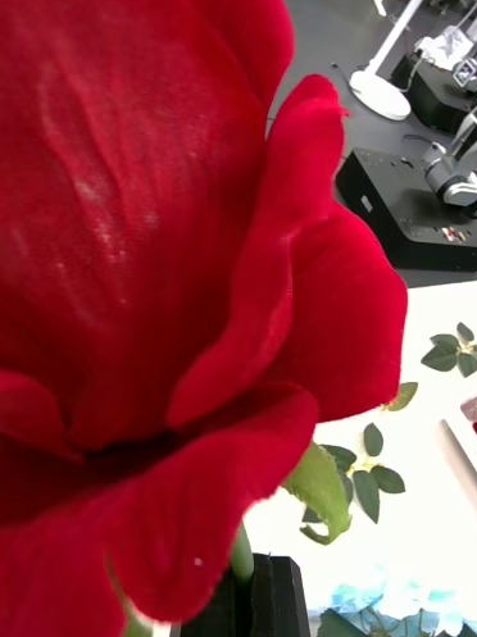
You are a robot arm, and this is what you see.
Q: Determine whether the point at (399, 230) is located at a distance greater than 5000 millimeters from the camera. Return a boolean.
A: false
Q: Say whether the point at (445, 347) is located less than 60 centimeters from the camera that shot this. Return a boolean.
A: false
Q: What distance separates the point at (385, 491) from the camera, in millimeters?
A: Depth: 581 millimeters.
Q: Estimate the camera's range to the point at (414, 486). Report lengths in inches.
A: Maybe 23.8 inches.
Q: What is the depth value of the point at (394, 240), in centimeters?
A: Maybe 211.4 centimeters.
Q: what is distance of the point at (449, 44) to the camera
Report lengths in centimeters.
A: Depth: 418.9 centimeters.
